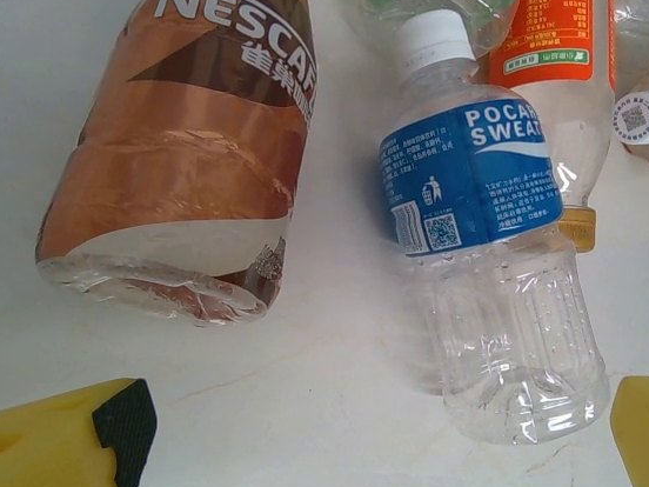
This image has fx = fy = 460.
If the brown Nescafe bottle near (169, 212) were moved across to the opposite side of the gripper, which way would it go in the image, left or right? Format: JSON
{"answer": "right"}
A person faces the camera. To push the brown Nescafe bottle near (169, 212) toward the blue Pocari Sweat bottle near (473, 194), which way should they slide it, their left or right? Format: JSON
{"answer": "left"}
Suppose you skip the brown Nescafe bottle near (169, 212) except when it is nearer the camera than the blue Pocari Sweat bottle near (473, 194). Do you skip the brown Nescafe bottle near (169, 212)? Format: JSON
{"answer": "no"}
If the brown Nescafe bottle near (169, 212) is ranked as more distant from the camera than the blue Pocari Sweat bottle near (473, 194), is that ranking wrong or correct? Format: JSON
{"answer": "wrong"}
